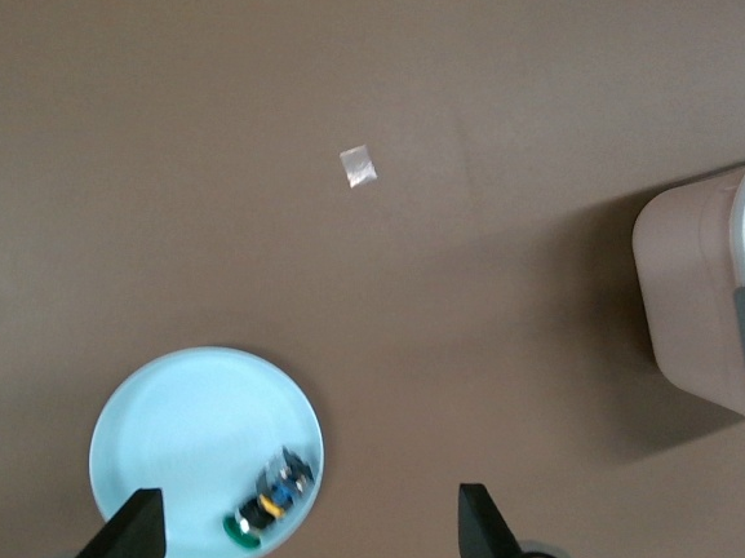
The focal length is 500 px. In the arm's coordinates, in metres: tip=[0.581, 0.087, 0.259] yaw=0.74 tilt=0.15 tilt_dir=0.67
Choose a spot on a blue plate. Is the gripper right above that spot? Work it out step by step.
Blue plate: pixel (181, 444)
Spot straight below the gripper: (287, 349)
Gap right in the picture ~ -0.091 m
Gap up in the picture ~ -0.076 m
Picture right, in the arm's axes = (cos(yaw), sin(yaw)) = (cos(0.74), sin(0.74)) = (0.738, 0.674)
Picture up, in the arm's axes = (-sin(yaw), cos(yaw)) = (-0.674, 0.738)
Move = gap right * picture right + gap up * picture up = -0.091 * (0.738, 0.674) + (-0.076) * (-0.674, 0.738) = (-0.016, -0.117) m
New position = tip + move = (0.581, 0.087) + (-0.016, -0.117) = (0.565, -0.030) m
Distance to move = sqrt((-0.016)**2 + (-0.117)**2) = 0.118 m
Lined up (within 0.02 m)? 0.118 >= 0.02, so no
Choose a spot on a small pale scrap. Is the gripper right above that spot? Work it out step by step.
Small pale scrap: pixel (358, 165)
Spot straight below the gripper: (287, 349)
Gap right in the picture ~ 0.064 m
Gap up in the picture ~ 0.155 m
Picture right, in the arm's axes = (cos(yaw), sin(yaw)) = (cos(0.74), sin(0.74)) = (0.738, 0.674)
Picture up, in the arm's axes = (-sin(yaw), cos(yaw)) = (-0.674, 0.738)
Move = gap right * picture right + gap up * picture up = 0.064 * (0.738, 0.674) + 0.155 * (-0.674, 0.738) = (-0.057, 0.158) m
New position = tip + move = (0.581, 0.087) + (-0.057, 0.158) = (0.524, 0.245) m
Distance to move = sqrt((-0.057)**2 + 0.158**2) = 0.168 m
Lined up (within 0.02 m)? 0.168 >= 0.02, so no
